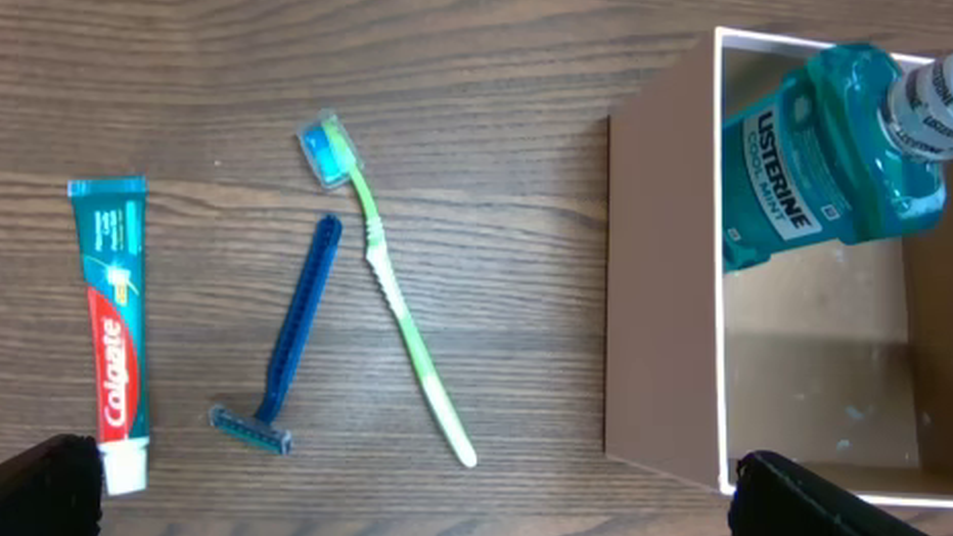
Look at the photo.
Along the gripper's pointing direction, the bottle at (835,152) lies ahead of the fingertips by 16.5 centimeters.
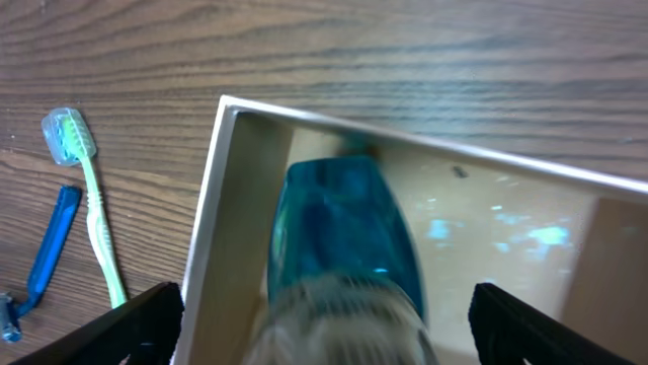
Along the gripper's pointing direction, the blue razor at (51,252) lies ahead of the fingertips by 12.1 centimeters.
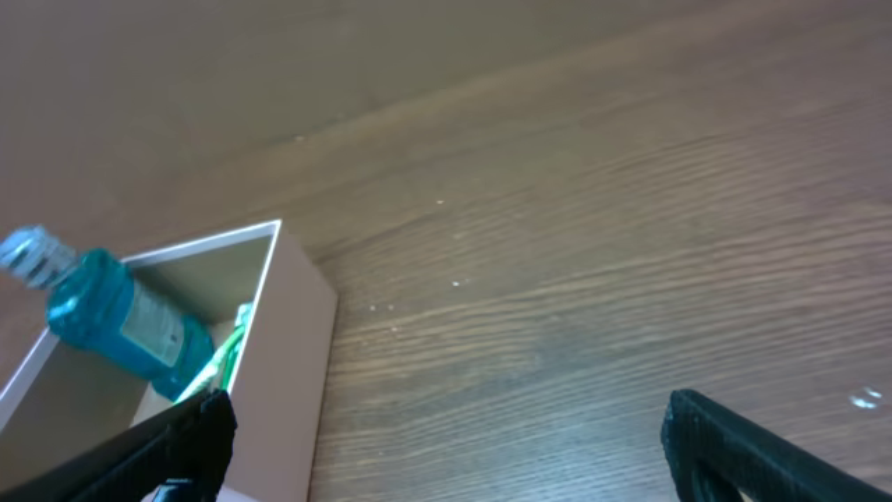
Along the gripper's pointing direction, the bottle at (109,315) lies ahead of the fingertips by 19.2 centimeters.
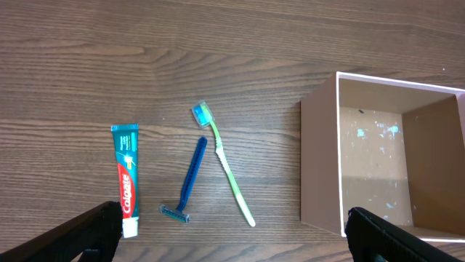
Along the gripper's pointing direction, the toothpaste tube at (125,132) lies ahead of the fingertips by 21.6 centimeters.
